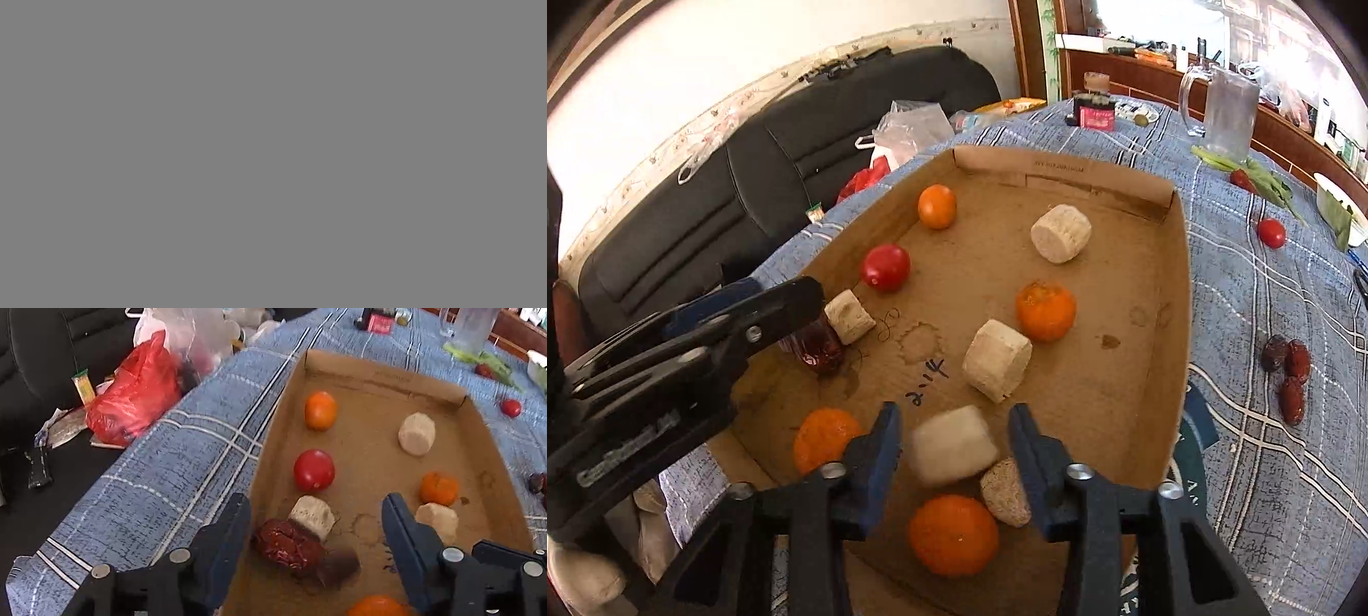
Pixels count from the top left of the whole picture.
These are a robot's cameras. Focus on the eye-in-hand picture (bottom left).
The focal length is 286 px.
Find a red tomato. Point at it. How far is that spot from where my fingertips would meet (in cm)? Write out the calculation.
Where the fingertips would meet: at (315, 498), depth ≈ 13.1 cm
Red tomato: at (313, 470), depth ≈ 19.3 cm
Ahead = object depth - fingertip depth = 19.3 - 13.1 = 6.2 cm
Right of the fingertips ≈ -0.2 cm
Down from the fingertips ≈ -0.3 cm
Distance = √(ahead² + right² + down²) = √(6.2² + (-0.2)² + (-0.3)²) = 6.2 cm
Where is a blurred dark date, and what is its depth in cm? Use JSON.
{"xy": [337, 568], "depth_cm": 14.7}
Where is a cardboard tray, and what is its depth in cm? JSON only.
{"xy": [383, 385], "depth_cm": 32.0}
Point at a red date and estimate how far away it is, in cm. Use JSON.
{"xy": [285, 545], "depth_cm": 14.6}
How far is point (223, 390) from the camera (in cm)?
26.8
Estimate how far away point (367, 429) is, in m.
0.274
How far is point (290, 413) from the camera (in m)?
0.253
